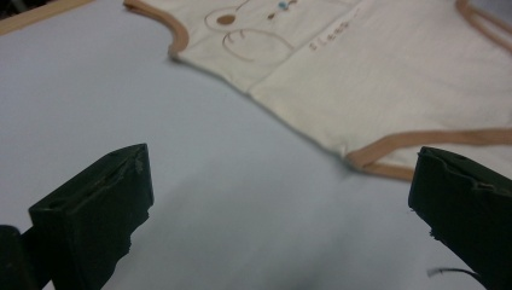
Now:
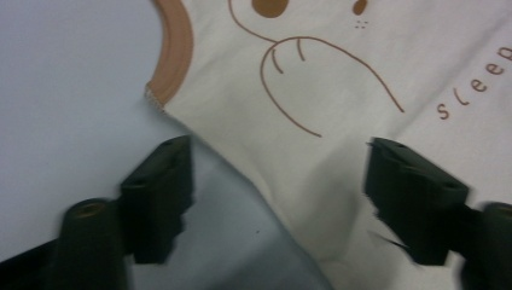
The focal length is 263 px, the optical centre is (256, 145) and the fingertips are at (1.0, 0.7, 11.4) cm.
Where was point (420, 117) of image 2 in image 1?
[301, 49]
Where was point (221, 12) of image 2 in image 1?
[201, 25]
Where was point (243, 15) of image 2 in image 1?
[213, 25]
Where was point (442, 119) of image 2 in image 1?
[311, 50]
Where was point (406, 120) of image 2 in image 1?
[294, 51]
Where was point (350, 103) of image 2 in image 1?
[267, 49]
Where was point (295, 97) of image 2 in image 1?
[240, 49]
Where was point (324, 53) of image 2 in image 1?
[253, 34]
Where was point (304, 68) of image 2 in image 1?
[244, 39]
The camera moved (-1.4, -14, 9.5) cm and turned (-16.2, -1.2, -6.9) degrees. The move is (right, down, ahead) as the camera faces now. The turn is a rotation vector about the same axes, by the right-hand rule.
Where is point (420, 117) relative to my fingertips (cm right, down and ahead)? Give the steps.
Same point in image 1: (301, 49)
Lens distortion: small
Without the rotation = (301, 49) rotated by (16.2, 1.2, 6.9) degrees = (333, -40)
Disparity in y = -40 - 117 = -157 px
Pixels from centre = -40 - 145 = -185 px
Depth = (focal length * move down - pixels from centre * move ahead) / disparity = (263 * (-14) - (-185) * 9.5) / (-157) = (-3682 - (-1757.5)) / (-157) = -1924.5 / (-157) = 12.3 cm
Right of the camera = (x - centre x) * depth / focal length = (420 - 256) * 12.3 / 263 = 7.7 cm
Down from the camera = (y - centre y) * depth / focal length = (117 - 145) * 12.3 / 263 = -1.3 cm
From the fingertips = (right, down, depth) - fingertips = (7.7, -1.3, 12.3) - (1.0, 0.7, 11.4) = (6.7, -2.0, 0.9) cm
Between the fingers? no
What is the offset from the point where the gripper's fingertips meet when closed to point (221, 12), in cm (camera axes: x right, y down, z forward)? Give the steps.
Same point in image 1: (201, 25)
Lens distortion: small
Without the rotation = (201, 25) rotated by (16.2, 1.2, 6.9) degrees = (219, -88)
Disparity in y = -88 - 12 = -100 px
Pixels from centre = -88 - 145 = -233 px
Depth = (focal length * move down - pixels from centre * move ahead) / disparity = (263 * (-14) - (-233) * 9.5) / (-100) = (-3682 - (-2213.5)) / (-100) = -1468.5 / (-100) = 14.7 cm
Right of the camera = (x - centre x) * depth / focal length = (221 - 256) * 14.7 / 263 = -2.0 cm
Down from the camera = (y - centre y) * depth / focal length = (12 - 145) * 14.7 / 263 = -7.4 cm
From the fingertips = (right, down, depth) - fingertips = (-2.0, -7.4, 14.7) - (1.0, 0.7, 11.4) = (-3.0, -8.1, 3.3) cm
Between the fingers? no
